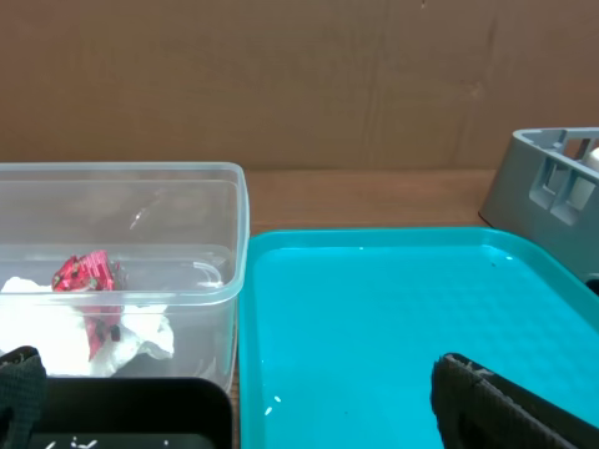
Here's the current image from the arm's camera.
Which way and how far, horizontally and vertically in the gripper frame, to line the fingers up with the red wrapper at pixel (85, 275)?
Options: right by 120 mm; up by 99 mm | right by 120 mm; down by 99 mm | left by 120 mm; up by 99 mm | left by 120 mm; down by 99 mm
left by 120 mm; down by 99 mm
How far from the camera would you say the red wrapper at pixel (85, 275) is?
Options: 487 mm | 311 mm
311 mm
